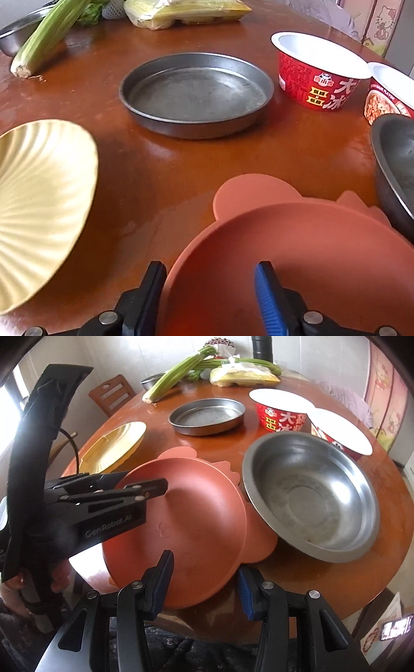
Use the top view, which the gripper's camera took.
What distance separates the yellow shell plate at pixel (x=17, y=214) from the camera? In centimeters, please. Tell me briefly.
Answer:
I'd say 14.2 centimetres.
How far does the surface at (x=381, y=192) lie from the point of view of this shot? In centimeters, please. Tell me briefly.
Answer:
I'd say 14.1 centimetres.
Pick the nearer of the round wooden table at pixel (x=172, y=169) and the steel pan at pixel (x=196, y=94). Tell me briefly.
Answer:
Pretty sure it's the round wooden table.
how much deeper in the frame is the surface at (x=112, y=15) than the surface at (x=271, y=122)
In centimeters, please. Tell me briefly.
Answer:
23.6 centimetres farther.
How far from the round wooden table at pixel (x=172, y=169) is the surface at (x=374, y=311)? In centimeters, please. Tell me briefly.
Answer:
Approximately 15.8 centimetres.
